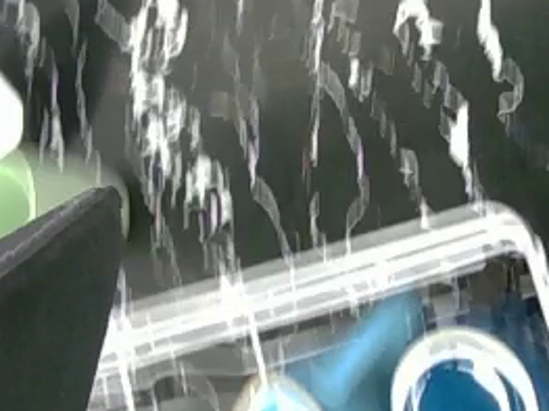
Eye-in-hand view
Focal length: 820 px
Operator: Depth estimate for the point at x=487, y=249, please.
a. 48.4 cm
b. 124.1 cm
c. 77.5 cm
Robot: a. 48.4 cm
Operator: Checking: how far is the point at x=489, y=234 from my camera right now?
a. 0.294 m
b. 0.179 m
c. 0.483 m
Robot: c. 0.483 m
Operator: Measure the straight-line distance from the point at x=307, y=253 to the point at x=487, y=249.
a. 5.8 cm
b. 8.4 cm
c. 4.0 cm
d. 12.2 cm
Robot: d. 12.2 cm
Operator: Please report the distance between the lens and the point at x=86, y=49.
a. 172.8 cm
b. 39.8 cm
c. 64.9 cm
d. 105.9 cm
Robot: c. 64.9 cm
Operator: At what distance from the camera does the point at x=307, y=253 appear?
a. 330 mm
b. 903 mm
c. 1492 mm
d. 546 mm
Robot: d. 546 mm
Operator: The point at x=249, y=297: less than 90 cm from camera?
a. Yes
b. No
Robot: a. Yes
